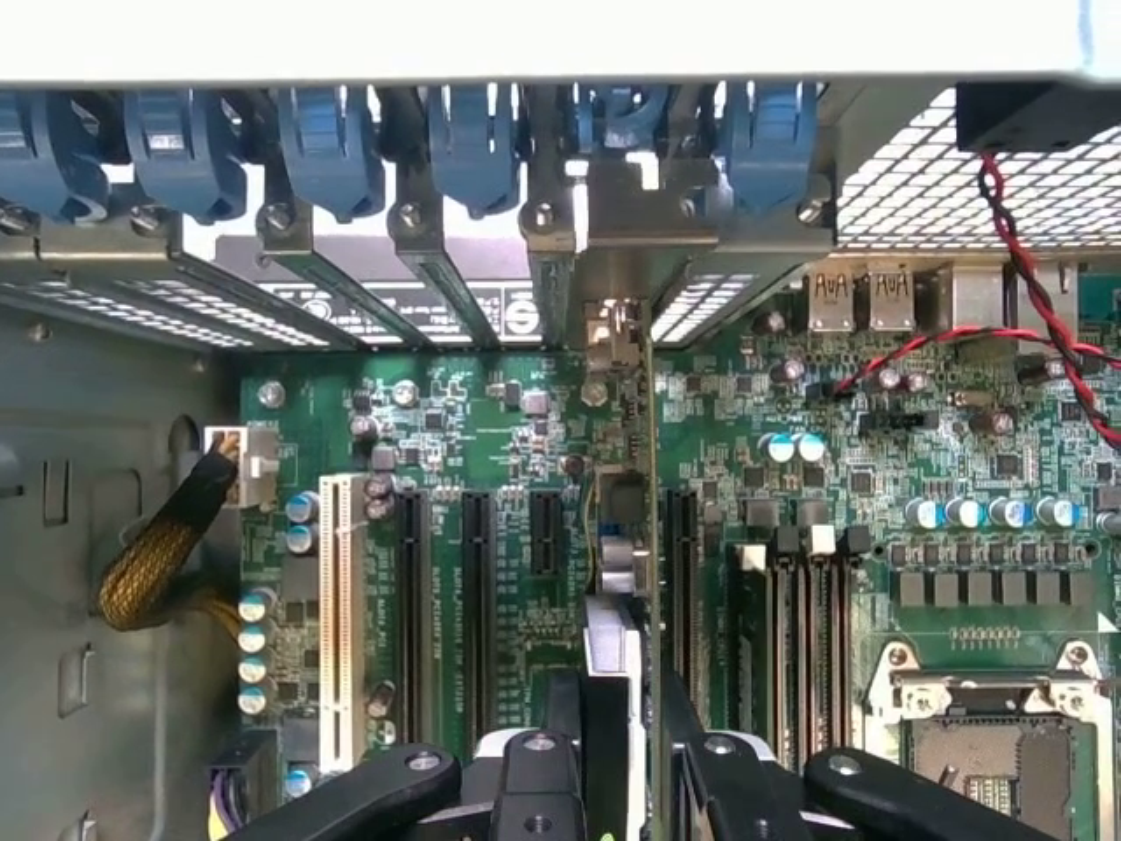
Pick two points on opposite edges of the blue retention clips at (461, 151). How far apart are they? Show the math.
True size ≈ 1.1 cm
Edges: (430, 154), (514, 147)
Apparent size = √((514 − 430)² + (154 − 147)²) = 84 px
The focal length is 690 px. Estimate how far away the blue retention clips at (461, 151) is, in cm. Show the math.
Distance = focal length × true size ÷ apparent size = 690 × 1.1 ÷ 84 = 9.0 cm
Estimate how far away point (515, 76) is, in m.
0.065
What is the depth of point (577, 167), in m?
0.105
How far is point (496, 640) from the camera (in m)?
0.214
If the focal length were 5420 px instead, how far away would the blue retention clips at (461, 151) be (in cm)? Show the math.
Distance = focal length × true size ÷ apparent size = 5420 × 1.1 ÷ 84 = 71.0 cm
